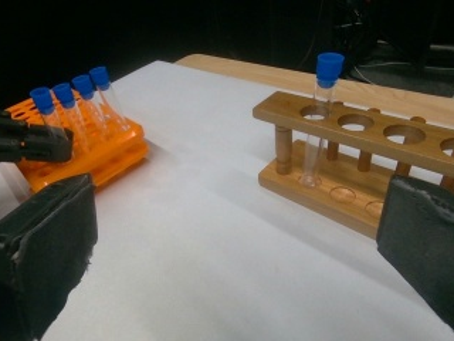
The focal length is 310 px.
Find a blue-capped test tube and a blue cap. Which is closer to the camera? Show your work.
Blue-capped test tube: at (41, 93), depth ≈ 27.1 cm
Blue cap: at (329, 60), depth ≈ 19.9 cm
Comparison: 19.9 < 27.1
Answer: blue cap
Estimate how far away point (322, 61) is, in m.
0.20
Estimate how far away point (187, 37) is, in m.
1.57
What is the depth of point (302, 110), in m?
0.23
